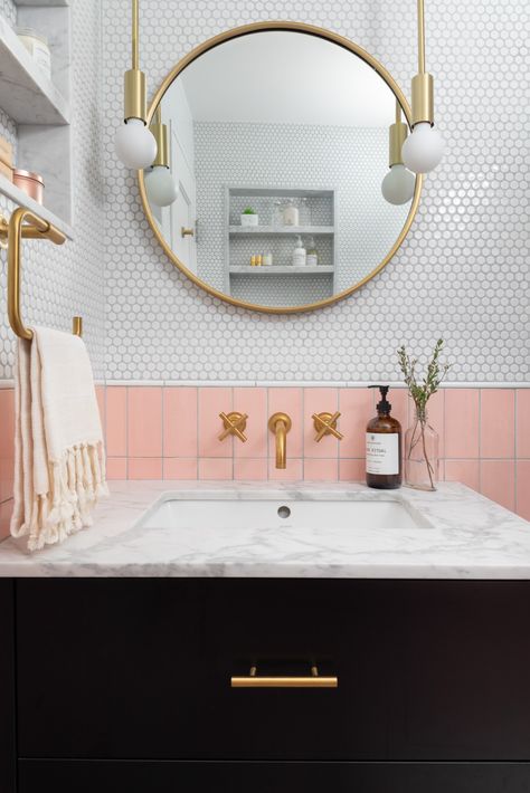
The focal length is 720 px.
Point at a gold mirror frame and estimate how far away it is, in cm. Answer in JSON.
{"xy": [311, 32], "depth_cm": 155.2}
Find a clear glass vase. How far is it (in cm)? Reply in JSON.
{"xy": [422, 454], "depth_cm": 147.7}
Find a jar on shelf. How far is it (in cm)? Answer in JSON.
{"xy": [37, 48], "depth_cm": 125.1}
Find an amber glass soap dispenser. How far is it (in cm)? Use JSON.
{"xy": [384, 446], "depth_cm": 144.5}
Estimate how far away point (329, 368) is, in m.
1.591
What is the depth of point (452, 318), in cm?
158.7
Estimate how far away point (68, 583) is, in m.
1.007
